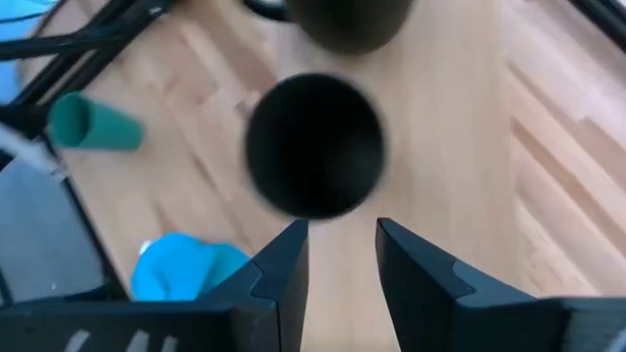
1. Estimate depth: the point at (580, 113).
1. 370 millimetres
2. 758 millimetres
1. 370 millimetres
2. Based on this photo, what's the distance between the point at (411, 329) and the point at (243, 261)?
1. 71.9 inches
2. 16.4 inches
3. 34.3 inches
2. 16.4 inches
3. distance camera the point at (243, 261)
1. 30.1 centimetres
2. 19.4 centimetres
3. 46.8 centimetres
3. 46.8 centimetres
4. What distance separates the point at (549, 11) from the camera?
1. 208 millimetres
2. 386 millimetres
2. 386 millimetres
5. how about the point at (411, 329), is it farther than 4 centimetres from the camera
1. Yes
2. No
1. Yes
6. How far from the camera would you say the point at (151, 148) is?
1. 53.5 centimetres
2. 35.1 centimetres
1. 53.5 centimetres
